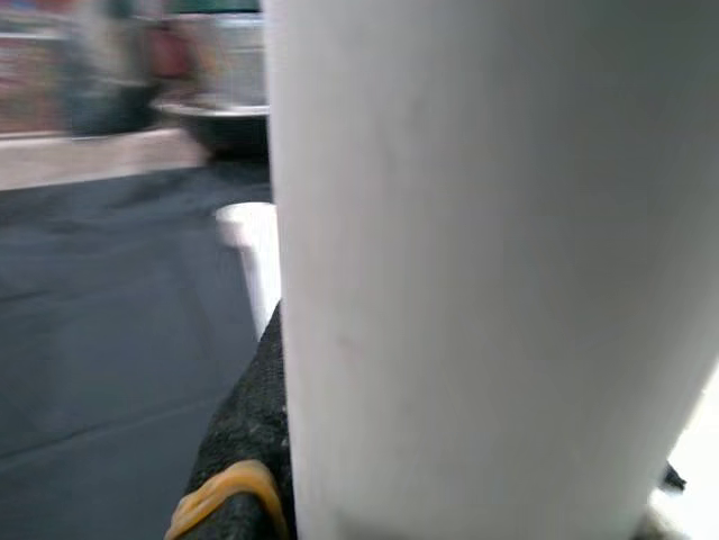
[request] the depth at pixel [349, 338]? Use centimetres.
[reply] 5.6 centimetres.
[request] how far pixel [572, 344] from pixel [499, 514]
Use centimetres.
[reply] 2.8 centimetres.
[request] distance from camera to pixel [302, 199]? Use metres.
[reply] 0.057 metres.
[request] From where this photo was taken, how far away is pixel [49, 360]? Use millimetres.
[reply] 324 millimetres.
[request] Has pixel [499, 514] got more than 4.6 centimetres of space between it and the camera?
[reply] Yes.
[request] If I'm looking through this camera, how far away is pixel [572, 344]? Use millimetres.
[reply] 51 millimetres.
